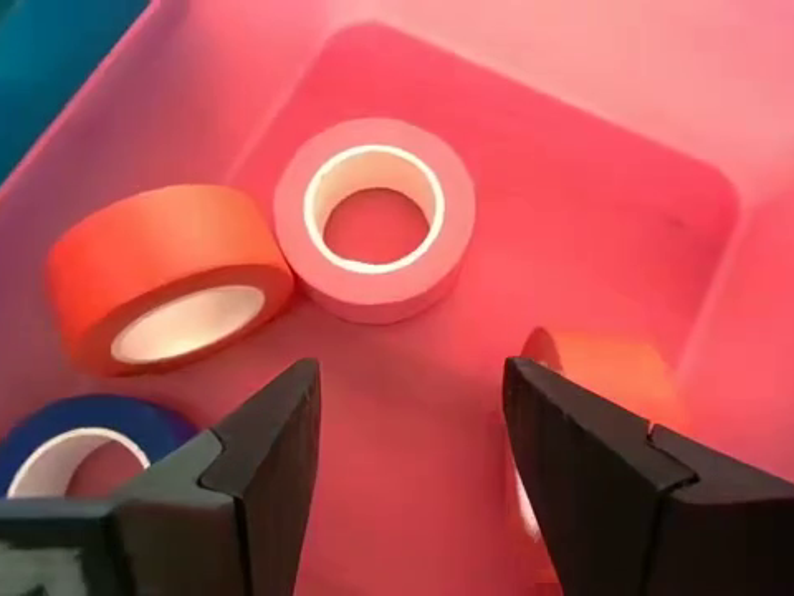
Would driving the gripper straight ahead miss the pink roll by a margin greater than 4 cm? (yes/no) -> no
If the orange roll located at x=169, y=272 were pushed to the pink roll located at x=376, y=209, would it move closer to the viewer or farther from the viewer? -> farther
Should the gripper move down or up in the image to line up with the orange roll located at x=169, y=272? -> up
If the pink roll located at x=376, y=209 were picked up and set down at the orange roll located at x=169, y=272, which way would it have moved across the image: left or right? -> left
